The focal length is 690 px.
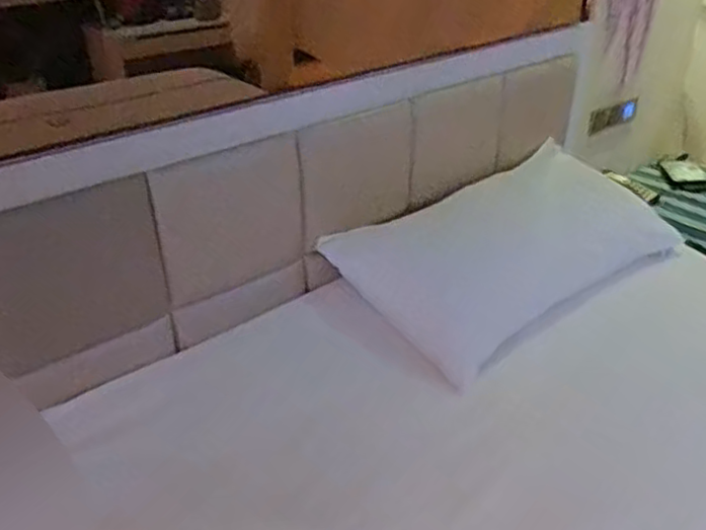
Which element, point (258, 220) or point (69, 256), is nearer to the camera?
point (69, 256)

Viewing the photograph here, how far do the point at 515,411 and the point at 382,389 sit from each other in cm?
23.4

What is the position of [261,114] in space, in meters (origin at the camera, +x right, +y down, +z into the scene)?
(-0.166, -0.275, 1.257)

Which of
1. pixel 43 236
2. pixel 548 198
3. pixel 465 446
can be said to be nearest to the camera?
pixel 43 236

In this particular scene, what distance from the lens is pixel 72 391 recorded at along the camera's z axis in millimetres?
1188

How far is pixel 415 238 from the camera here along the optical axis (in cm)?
151.3

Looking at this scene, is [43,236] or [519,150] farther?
[519,150]

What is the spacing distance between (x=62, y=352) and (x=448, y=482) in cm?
67.7

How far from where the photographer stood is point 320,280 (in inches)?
56.26

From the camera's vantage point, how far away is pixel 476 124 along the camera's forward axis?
65.63 inches

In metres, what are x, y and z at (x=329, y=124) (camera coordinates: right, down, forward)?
(-0.046, -0.276, 1.353)

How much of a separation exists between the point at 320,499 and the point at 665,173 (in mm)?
1778

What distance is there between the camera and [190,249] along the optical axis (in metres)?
1.25

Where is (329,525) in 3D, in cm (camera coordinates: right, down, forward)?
(-3.6, 40.1, 106.0)

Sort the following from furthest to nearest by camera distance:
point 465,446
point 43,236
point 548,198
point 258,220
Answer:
point 548,198 → point 258,220 → point 465,446 → point 43,236

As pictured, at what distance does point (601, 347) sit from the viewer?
1263mm

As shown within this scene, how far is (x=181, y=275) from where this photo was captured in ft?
4.10

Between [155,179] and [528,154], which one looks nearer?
[155,179]

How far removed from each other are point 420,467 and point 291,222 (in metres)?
0.54

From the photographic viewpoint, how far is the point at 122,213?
3.668 feet

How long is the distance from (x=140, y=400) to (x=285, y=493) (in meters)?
0.30

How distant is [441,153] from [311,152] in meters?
0.43

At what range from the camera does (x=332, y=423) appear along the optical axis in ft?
3.88
